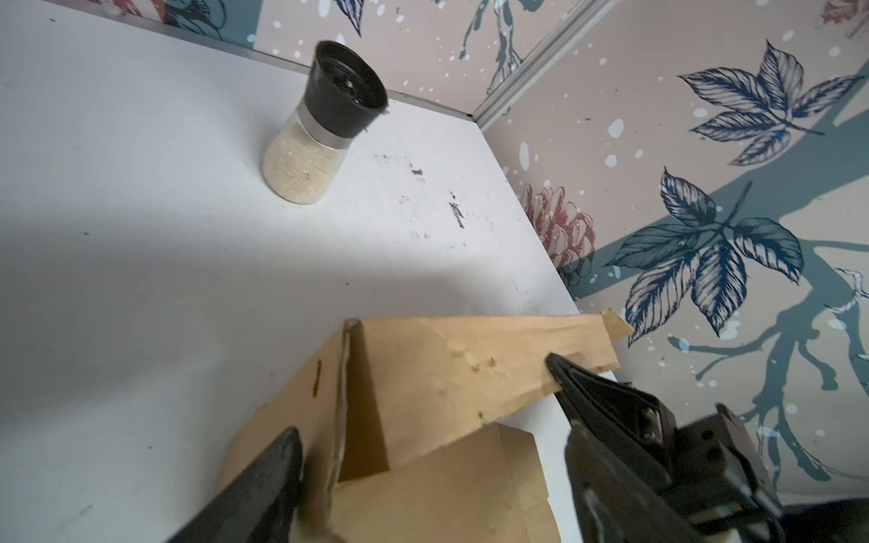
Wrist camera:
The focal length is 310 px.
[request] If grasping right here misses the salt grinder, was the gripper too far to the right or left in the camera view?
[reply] right
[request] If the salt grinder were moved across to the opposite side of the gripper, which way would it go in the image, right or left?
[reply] right
